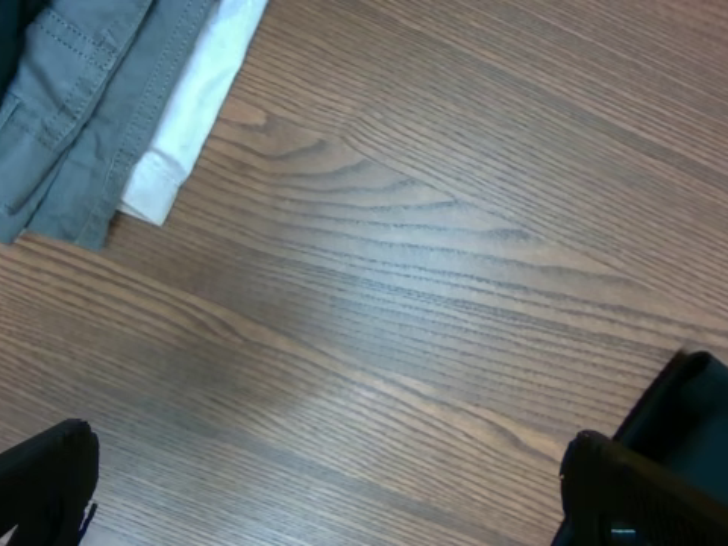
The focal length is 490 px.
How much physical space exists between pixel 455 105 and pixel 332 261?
0.13m

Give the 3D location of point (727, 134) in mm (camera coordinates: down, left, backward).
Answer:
(-97, -252, -355)

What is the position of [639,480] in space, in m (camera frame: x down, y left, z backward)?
(0.031, -0.041, -0.076)

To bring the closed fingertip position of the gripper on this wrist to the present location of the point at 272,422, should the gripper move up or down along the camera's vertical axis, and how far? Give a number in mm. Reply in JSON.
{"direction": "down", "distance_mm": 61}

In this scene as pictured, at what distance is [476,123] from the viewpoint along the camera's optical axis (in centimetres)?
32.7

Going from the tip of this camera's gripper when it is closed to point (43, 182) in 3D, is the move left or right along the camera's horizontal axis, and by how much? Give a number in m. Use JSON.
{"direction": "left", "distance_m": 0.155}

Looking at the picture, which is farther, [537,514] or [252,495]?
[537,514]

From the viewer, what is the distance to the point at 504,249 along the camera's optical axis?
0.33 metres

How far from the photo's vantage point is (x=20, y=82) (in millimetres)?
220

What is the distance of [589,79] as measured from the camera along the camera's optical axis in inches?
13.33

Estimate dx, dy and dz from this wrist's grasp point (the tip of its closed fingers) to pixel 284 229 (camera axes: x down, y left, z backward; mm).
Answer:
(-61, 44, -214)

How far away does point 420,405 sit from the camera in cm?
32.5

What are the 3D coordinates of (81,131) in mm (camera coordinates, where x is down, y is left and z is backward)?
(-73, 146, -244)

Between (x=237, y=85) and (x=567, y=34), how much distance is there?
0.22m

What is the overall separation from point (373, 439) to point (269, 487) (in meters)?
0.07

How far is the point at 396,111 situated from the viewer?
12.55 inches

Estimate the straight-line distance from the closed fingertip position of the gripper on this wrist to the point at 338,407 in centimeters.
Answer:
22.8

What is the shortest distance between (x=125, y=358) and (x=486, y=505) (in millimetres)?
254

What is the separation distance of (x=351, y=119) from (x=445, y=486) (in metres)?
0.25

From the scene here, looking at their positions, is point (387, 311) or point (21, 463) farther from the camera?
point (387, 311)

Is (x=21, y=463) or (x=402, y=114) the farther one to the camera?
(x=402, y=114)

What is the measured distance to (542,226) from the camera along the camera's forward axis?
0.34 m

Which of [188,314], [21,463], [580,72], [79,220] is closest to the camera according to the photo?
[21,463]

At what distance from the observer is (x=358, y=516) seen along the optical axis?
1.051 feet

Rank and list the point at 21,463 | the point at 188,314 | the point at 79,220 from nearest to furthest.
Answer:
the point at 21,463 < the point at 79,220 < the point at 188,314

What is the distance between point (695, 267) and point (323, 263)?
259mm

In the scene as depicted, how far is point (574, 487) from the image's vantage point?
0.310 ft
